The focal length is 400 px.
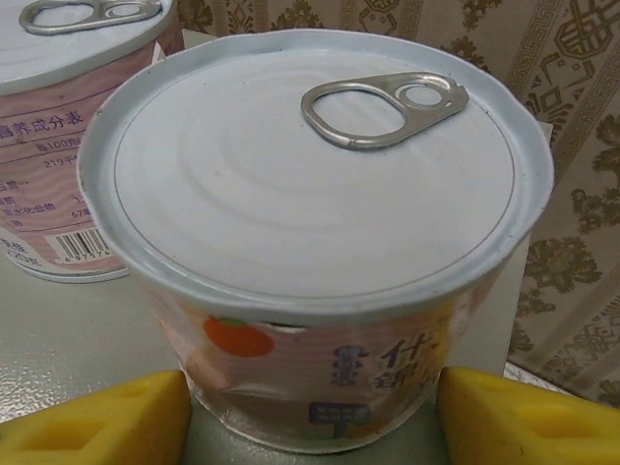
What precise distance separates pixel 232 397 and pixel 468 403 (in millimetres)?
47

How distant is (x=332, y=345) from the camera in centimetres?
4.8

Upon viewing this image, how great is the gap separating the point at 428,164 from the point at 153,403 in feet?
0.214

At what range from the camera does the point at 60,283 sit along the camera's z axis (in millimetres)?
118

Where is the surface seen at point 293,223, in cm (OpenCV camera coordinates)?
(-0.2, -0.1, 5.2)

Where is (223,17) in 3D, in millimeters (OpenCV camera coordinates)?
(-86, -213, 393)

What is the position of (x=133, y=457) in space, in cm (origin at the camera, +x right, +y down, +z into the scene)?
(-2.9, 3.7, 6.5)

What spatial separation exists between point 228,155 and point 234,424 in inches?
2.33

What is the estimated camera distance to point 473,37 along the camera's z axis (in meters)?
0.286

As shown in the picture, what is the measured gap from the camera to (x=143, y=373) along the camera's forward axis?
0.328ft

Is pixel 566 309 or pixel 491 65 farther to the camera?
pixel 566 309

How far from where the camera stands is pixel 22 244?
10.6cm

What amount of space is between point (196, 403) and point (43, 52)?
86mm

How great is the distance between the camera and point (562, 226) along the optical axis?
0.342 metres

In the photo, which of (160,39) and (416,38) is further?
(416,38)

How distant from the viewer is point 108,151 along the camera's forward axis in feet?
0.205

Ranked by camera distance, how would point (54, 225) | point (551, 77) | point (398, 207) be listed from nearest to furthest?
1. point (398, 207)
2. point (54, 225)
3. point (551, 77)

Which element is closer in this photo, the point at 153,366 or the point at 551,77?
the point at 153,366

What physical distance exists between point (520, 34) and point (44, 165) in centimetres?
29.7

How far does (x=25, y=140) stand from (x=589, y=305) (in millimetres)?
449

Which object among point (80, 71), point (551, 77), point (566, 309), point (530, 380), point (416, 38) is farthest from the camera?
point (530, 380)

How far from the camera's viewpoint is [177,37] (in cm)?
10.0

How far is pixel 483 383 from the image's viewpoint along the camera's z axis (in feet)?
0.262
